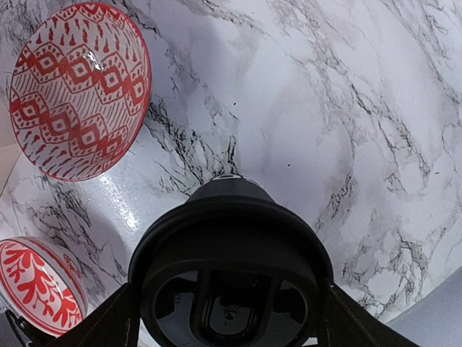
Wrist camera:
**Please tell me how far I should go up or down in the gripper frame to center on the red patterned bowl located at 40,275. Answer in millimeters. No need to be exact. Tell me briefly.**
Move the gripper 105 mm down.

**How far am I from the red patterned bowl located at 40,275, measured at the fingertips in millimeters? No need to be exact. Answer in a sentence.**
From the end effector fingertips to the red patterned bowl located at 40,275 it is 242 mm.

